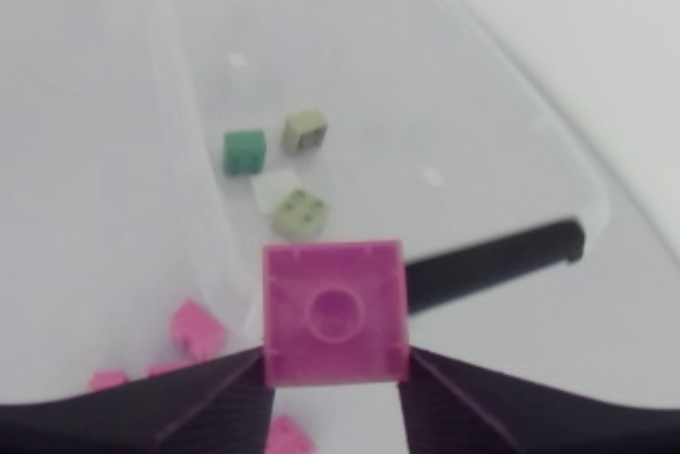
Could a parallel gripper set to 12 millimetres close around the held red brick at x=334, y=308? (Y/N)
N

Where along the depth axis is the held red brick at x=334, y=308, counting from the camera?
roughly 3.8 inches

